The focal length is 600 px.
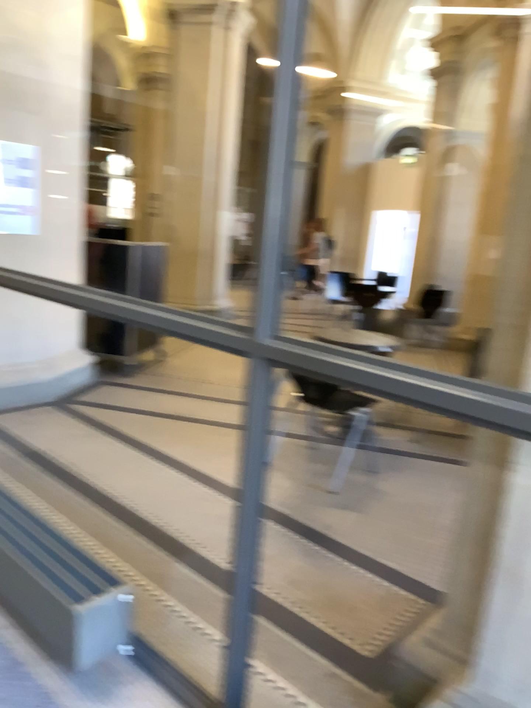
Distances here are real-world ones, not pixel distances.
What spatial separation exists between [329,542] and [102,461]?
4.80 ft

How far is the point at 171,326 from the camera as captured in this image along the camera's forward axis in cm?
167

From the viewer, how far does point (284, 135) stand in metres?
1.34

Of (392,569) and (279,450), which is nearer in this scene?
(392,569)

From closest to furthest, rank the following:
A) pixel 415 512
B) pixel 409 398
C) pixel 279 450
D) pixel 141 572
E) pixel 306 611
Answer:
pixel 409 398, pixel 306 611, pixel 141 572, pixel 415 512, pixel 279 450

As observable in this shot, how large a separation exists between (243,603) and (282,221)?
3.21 ft

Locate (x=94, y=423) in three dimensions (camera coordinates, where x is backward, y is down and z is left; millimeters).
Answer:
(-4121, 493, 1194)

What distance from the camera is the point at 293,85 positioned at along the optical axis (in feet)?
4.32

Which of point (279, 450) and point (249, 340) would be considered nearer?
point (249, 340)

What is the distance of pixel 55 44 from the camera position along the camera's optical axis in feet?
13.8

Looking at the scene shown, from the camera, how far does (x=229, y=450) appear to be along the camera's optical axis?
3.80 metres

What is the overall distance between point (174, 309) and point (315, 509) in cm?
182

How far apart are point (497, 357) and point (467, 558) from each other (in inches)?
23.5

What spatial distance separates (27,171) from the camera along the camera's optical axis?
4.11 meters

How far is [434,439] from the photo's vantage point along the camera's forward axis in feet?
14.1

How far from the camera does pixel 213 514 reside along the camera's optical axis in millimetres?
2977

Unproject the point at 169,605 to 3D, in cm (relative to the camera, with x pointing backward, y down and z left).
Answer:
(-226, 96, 37)

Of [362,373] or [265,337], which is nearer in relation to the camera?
[362,373]

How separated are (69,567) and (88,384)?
123 inches

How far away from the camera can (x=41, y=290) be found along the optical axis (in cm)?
210

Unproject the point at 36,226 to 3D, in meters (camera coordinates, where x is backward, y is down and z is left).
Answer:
(-4.24, -0.89, 1.64)

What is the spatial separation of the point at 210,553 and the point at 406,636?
0.90m

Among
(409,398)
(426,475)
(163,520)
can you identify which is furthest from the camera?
(426,475)
